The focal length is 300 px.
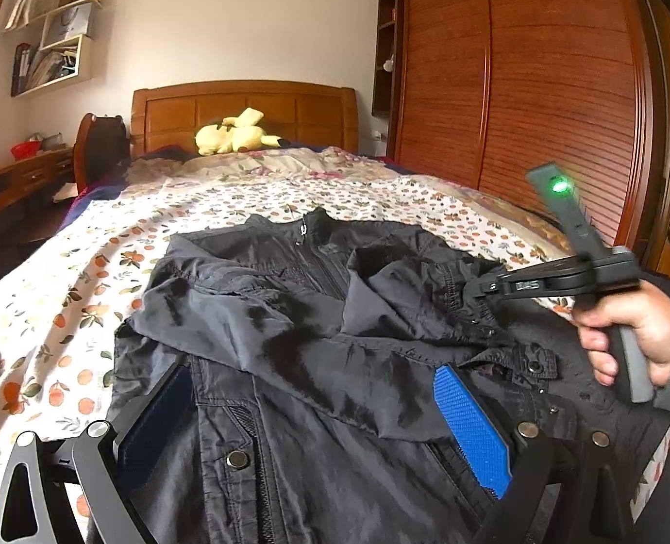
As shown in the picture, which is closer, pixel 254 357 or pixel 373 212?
pixel 254 357

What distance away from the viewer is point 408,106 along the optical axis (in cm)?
153.2

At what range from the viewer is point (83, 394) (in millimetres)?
187

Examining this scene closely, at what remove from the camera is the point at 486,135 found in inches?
41.31

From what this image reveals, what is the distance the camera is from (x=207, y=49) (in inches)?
54.89

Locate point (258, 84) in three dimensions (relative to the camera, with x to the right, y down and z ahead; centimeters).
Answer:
(-46.7, -120.7, 159.3)

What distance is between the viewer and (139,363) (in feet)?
0.76

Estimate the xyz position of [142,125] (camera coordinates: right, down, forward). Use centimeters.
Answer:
(-115.3, -91.7, 138.3)

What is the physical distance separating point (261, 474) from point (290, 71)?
2.14 meters

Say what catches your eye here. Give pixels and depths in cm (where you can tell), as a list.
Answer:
- large black jacket (316,343): 26.2 cm
- orange-print sheet (72,296): 28.5 cm
- yellow plush toy (231,137): 147.5 cm
- sleeve cuff (450,276)
- wooden wardrobe (532,77)
- wooden headboard (241,109): 159.5 cm

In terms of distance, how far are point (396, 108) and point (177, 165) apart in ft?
4.26

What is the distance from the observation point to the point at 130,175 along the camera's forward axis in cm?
113.3

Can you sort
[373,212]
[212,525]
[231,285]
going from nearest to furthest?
1. [212,525]
2. [231,285]
3. [373,212]

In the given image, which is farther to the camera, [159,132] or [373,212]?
[159,132]

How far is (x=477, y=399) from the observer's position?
8.5 centimetres

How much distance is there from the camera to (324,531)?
0.401 ft

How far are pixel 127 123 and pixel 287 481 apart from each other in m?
2.08

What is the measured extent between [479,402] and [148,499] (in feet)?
0.63
